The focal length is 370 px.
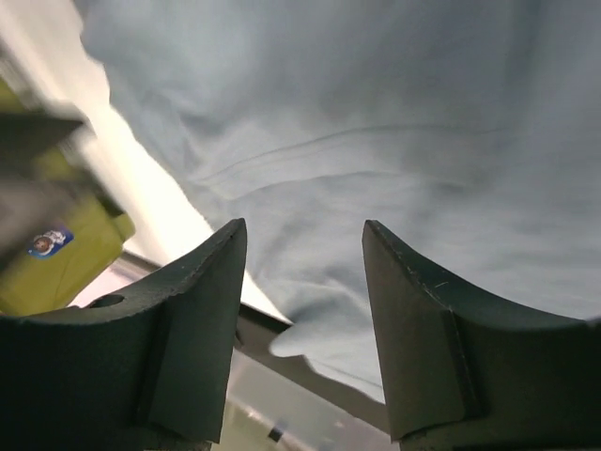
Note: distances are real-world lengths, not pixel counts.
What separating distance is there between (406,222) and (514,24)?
3.89 inches

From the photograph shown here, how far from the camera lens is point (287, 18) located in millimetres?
160

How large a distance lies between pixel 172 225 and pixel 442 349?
0.319 metres

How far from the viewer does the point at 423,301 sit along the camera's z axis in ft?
0.268

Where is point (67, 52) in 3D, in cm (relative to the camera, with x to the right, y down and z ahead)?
(-18.7, -14.0, 27.9)

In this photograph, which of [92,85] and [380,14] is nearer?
[380,14]

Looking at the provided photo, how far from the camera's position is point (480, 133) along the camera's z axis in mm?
144

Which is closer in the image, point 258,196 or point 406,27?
point 406,27

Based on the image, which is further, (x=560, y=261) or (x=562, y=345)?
(x=560, y=261)

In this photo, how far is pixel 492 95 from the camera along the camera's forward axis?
13.4 cm

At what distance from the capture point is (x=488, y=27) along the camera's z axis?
122 millimetres

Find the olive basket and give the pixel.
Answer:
[56,272]

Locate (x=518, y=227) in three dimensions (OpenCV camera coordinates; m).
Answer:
(0.097, 0.000, 0.157)

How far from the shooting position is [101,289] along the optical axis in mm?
445

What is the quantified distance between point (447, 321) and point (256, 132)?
0.165m

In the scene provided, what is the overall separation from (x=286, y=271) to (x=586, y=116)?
0.196 metres

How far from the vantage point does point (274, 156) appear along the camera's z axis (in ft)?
0.697

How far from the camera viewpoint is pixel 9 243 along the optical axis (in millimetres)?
195
